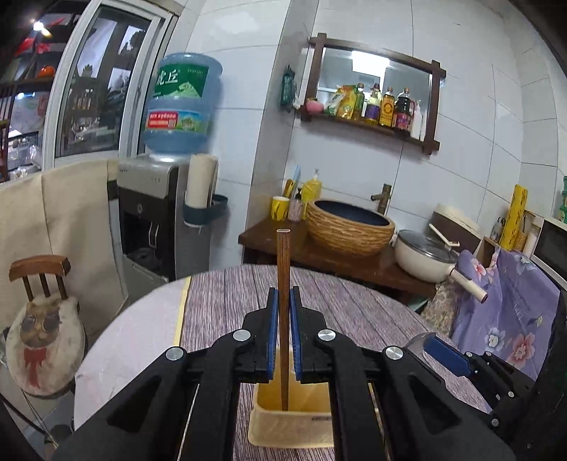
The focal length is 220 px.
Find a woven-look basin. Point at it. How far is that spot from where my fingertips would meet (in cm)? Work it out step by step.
Where the fingertips would meet: at (283, 294), depth: about 13.1 cm
Woven-look basin: at (355, 231), depth: about 70.8 cm
Forward = object depth - fingertip depth = 70.8 - 13.1 = 57.7 cm
Right of the fingertips: about 24.0 cm
Down from the fingertips: about -5.7 cm
Total distance = sqrt(forward^2 + right^2 + down^2) = sqrt(57.7^2 + 24.0^2 + (-5.7)^2) = 62.8 cm
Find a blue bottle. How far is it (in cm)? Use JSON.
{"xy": [180, 109], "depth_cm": 55.8}
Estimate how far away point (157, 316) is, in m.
0.348
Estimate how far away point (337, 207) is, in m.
0.999
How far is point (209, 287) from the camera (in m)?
0.473
